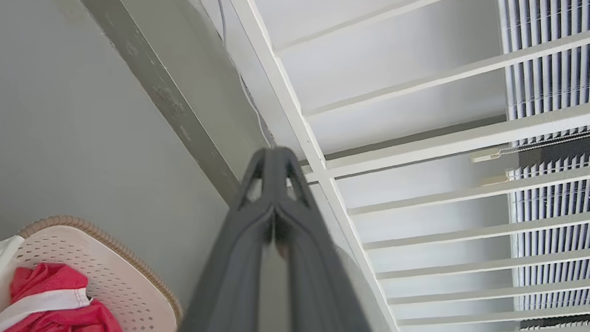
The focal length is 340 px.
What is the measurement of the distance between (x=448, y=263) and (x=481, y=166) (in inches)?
16.76

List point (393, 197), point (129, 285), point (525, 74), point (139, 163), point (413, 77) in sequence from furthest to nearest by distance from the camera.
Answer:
point (393, 197) → point (413, 77) → point (525, 74) → point (139, 163) → point (129, 285)

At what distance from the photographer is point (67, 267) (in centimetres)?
41.7

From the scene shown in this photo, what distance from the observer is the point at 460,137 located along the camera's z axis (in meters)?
0.900

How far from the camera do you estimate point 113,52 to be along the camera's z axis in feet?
2.056

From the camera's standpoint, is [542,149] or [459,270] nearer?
[542,149]

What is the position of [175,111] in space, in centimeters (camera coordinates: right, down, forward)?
(-26.5, -12.0, 72.4)

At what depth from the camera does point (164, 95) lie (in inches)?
27.49

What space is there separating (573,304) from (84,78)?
1.642 metres

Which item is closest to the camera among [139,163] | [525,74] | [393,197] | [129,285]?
[129,285]

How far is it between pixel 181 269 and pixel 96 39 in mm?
492

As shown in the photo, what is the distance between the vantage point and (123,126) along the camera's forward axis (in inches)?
24.42

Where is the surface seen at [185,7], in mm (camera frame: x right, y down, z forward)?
(-268, -390, 780)

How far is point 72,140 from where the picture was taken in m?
0.512

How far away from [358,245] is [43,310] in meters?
0.952

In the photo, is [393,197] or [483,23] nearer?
[483,23]

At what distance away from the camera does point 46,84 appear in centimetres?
48.3

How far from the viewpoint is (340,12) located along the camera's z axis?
921mm

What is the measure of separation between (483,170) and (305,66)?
0.641m

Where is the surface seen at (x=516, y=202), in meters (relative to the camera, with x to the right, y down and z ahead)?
(0.664, 0.107, 1.081)

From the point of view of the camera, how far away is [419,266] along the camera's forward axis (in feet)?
4.474

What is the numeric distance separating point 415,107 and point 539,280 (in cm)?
75.2

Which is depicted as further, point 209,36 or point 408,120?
point 408,120
